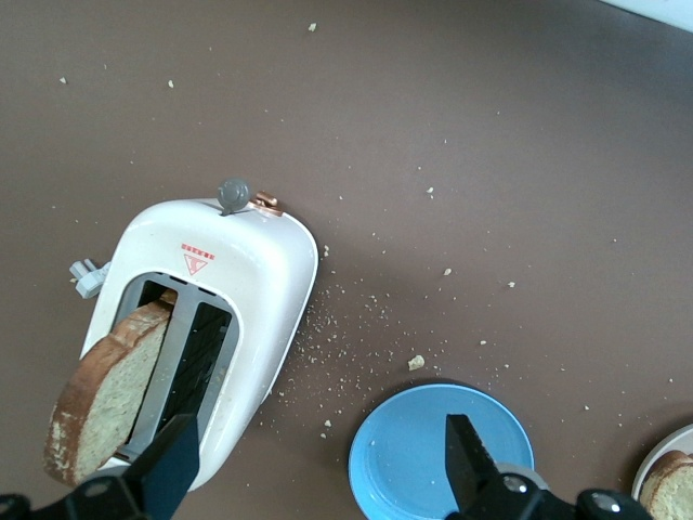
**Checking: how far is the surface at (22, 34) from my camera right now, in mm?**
427 mm

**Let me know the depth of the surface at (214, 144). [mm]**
434 mm

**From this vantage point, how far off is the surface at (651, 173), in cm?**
41.5 cm

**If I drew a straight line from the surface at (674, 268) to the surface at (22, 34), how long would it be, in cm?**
71.0 cm

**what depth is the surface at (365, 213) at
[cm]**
43.7 cm

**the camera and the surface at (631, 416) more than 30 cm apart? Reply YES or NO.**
YES

